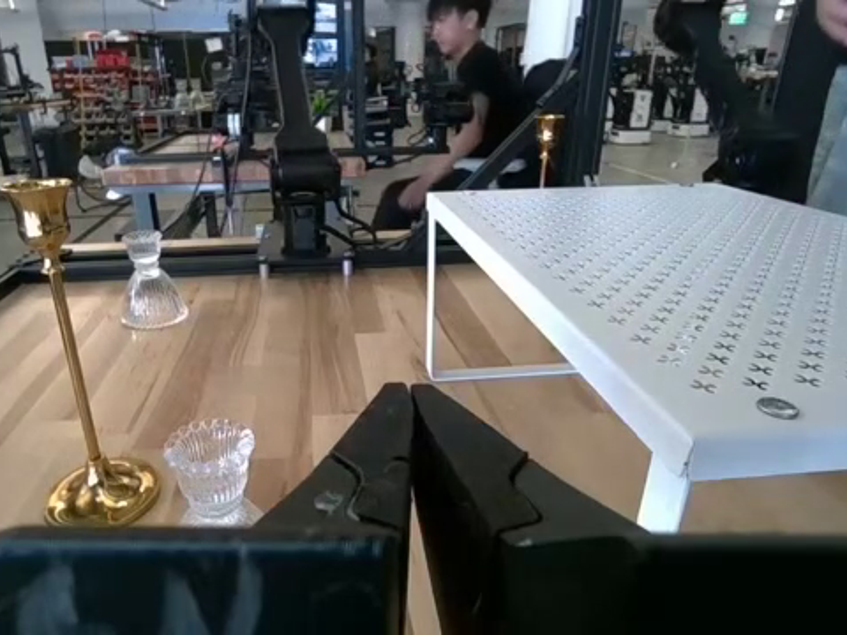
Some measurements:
Distance of the tall gold holder seen at x=104, y=494 from the lens?
=> 13.4 inches.
Is the tall gold holder seen at x=104, y=494 on the gripper's right or left side?
=> Left.
